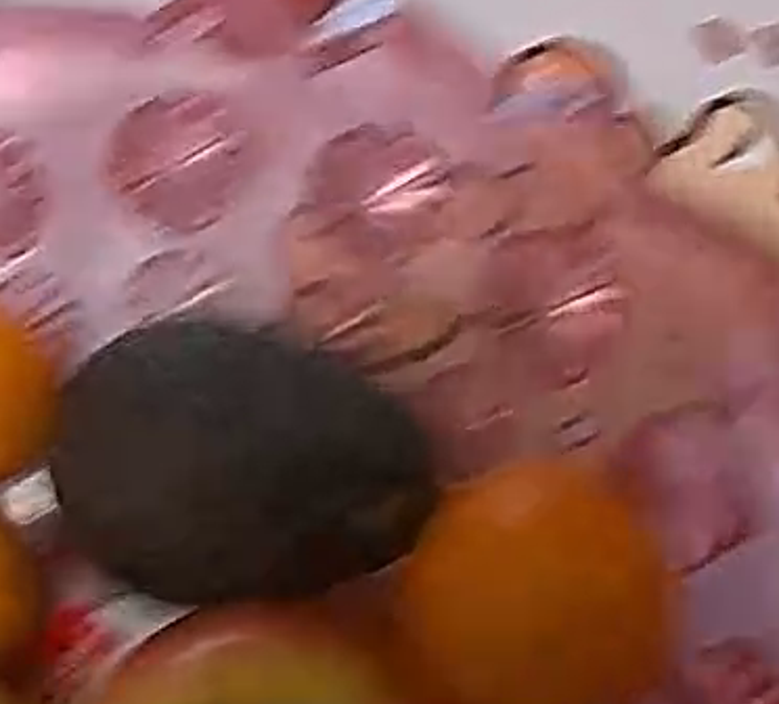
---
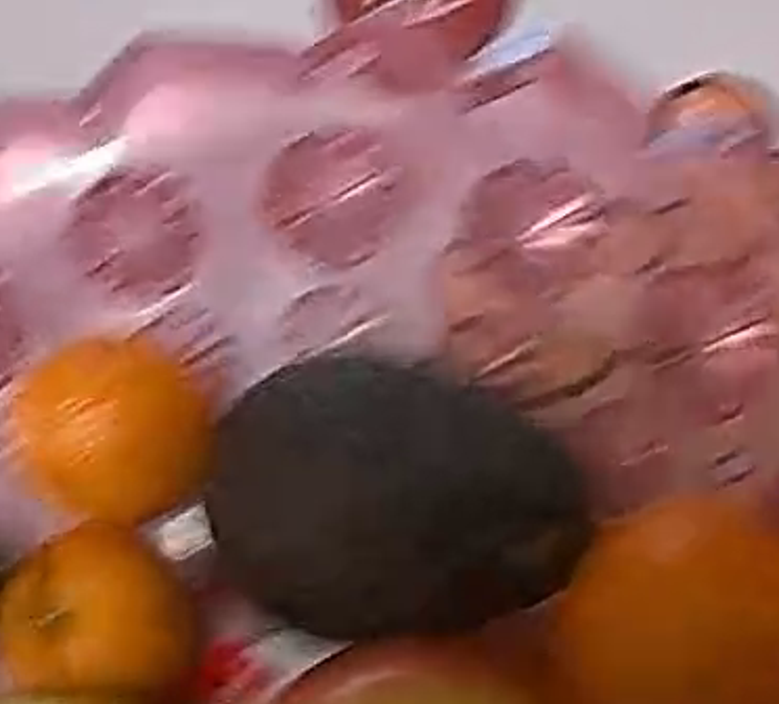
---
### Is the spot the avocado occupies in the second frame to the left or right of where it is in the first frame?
Right

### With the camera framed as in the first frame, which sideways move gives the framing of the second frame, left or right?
Left

